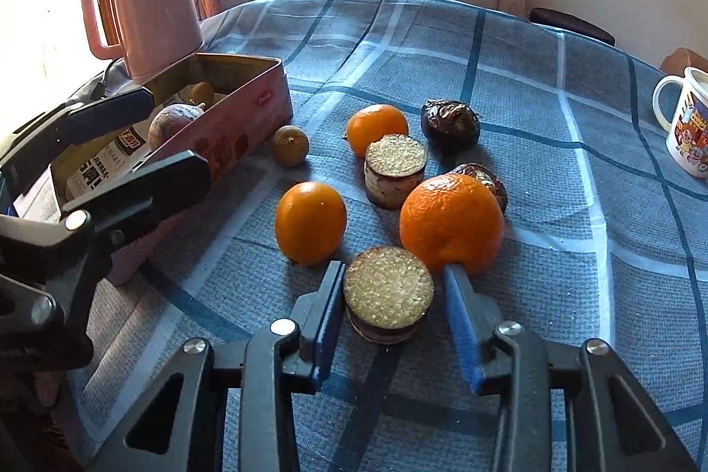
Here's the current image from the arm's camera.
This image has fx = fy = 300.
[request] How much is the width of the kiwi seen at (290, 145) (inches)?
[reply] about 1 in
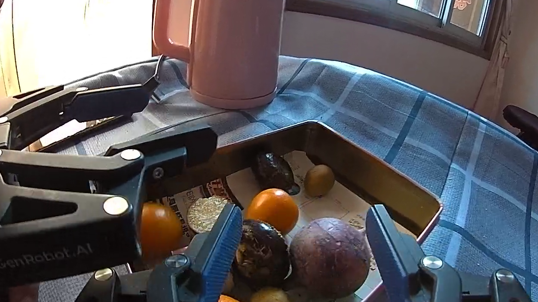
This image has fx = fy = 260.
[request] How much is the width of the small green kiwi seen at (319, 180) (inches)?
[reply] about 1 in
